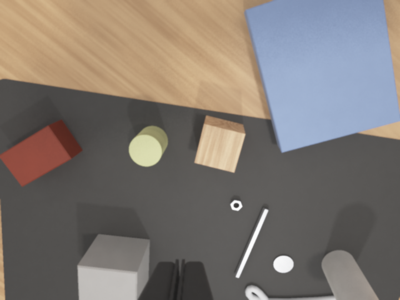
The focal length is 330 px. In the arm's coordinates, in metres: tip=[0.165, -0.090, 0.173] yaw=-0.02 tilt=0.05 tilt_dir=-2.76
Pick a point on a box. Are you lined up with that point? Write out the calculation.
Box: at (323, 67)
Spot straight below the gripper: (207, 137)
Offset right in the picture ≈ 0.092 m
Offset up in the picture ≈ 0.053 m
Picture right, in the arm's axes = (cos(yaw), sin(yaw)) = (cos(-0.02), sin(-0.02)) = (1.000, -0.020)
Picture up, in the arm's axes = (-sin(yaw), cos(yaw)) = (0.020, 1.000)
Move = offset right · picture right + offset up · picture up = 0.092 · (1.000, -0.020) + 0.053 · (0.020, 1.000) = (0.093, 0.051) m
New position = tip + move = (0.165, -0.090) + (0.093, 0.051) = (0.258, -0.039) m
Distance to move = √(0.093² + 0.051²) = 0.106 m
Lined up (within 0.02 m)? 0.106 ≥ 0.02, so no
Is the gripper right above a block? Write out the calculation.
Block: at (220, 144)
Spot straight below the gripper: (207, 137)
Offset right in the picture ≈ 0.010 m
Offset up in the picture ≈ -0.007 m
Picture right, in the arm's axes = (cos(yaw), sin(yaw)) = (cos(-0.02), sin(-0.02)) = (1.000, -0.020)
Picture up, in the arm's axes = (-sin(yaw), cos(yaw)) = (0.020, 1.000)
Move = offset right · picture right + offset up · picture up = 0.010 · (1.000, -0.020) + (-0.007) · (0.020, 1.000) = (0.010, -0.007) m
New position = tip + move = (0.165, -0.090) + (0.010, -0.007) = (0.175, -0.097) m
Distance to move = √(0.010² + (-0.007)²) = 0.012 m
Lined up (within 0.02 m)? 0.012 < 0.02, so yes
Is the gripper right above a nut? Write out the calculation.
Nut: at (238, 206)
Spot straight below the gripper: (207, 137)
Offset right in the picture ≈ 0.028 m
Offset up in the picture ≈ -0.080 m
Picture right, in the arm's axes = (cos(yaw), sin(yaw)) = (cos(-0.02), sin(-0.02)) = (1.000, -0.020)
Picture up, in the arm's axes = (-sin(yaw), cos(yaw)) = (0.020, 1.000)
Move = offset right · picture right + offset up · picture up = 0.028 · (1.000, -0.020) + (-0.080) · (0.020, 1.000) = (0.026, -0.081) m
New position = tip + move = (0.165, -0.090) + (0.026, -0.081) = (0.191, -0.171) m
Distance to move = √(0.026² + (-0.081)²) = 0.085 m
Lined up (within 0.02 m)? 0.085 ≥ 0.02, so no
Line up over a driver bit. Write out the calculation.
Driver bit: at (251, 242)
Spot straight below the gripper: (207, 137)
Offset right in the picture ≈ 0.041 m
Offset up in the picture ≈ -0.118 m
Picture right, in the arm's axes = (cos(yaw), sin(yaw)) = (cos(-0.02), sin(-0.02)) = (1.000, -0.020)
Picture up, in the arm's axes = (-sin(yaw), cos(yaw)) = (0.020, 1.000)
Move = offset right · picture right + offset up · picture up = 0.041 · (1.000, -0.020) + (-0.118) · (0.020, 1.000) = (0.039, -0.119) m
New position = tip + move = (0.165, -0.090) + (0.039, -0.119) = (0.204, -0.209) m
Distance to move = √(0.039² + (-0.119)²) = 0.125 m
Lined up before moving (within 0.02 m)? 0.125 ≥ 0.02, so no
